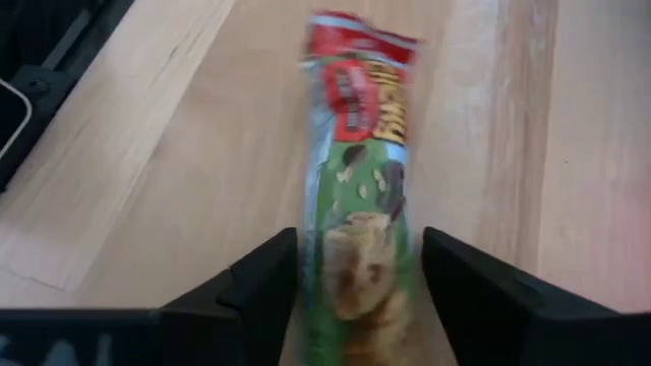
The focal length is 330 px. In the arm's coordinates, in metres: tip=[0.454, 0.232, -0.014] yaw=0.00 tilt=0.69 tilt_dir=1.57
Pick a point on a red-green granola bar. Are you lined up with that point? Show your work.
Red-green granola bar: pixel (357, 193)
Spot straight below the gripper: (359, 239)
Offset right in the picture ≈ -0.002 m
Offset up in the picture ≈ 0.009 m
Picture right, in the arm's axes = (cos(yaw), sin(yaw)) = (cos(0.00), sin(0.00)) = (1.000, 0.000)
Picture up, in the arm's axes = (-sin(yaw), cos(yaw)) = (0.000, 1.000)
Move = offset right × picture right + offset up × picture up = -0.002 × (1.000, 0.000) + 0.009 × (0.000, 1.000) = (-0.002, 0.009) m
Goal = tip + move = (0.454, 0.232) + (-0.002, 0.009) = (0.452, 0.241) m
Length of the move = √((-0.002)² + 0.009²) = 0.009 m
Lined up (within 0.02 m)? 0.009 < 0.02, so yes
